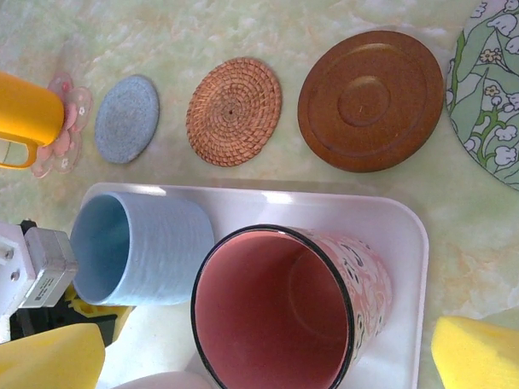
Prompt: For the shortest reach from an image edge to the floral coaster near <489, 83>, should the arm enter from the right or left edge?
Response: right

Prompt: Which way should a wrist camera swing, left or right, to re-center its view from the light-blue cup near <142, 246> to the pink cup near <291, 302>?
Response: right

